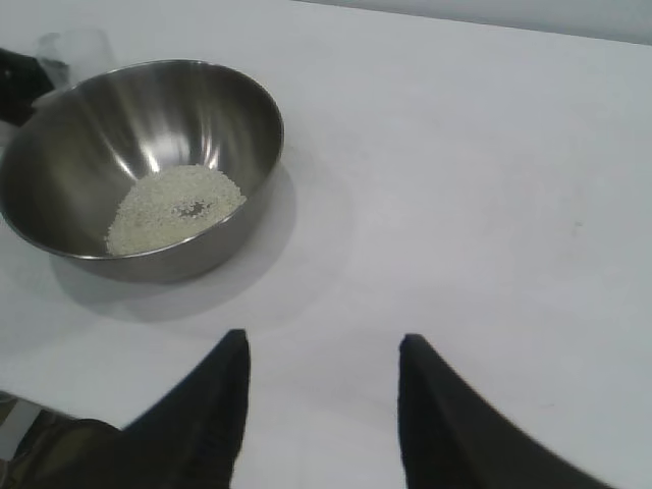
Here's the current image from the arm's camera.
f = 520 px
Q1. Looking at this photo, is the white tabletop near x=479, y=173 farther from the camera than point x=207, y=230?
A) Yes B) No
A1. A)

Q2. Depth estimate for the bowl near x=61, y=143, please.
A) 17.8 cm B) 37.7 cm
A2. B)

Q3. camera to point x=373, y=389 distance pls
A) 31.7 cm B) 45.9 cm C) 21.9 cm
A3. A)

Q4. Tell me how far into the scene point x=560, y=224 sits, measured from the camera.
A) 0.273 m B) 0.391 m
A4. B)

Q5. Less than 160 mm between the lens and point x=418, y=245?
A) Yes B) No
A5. B)

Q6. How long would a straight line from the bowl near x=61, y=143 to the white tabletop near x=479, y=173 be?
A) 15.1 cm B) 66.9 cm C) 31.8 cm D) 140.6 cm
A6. C)

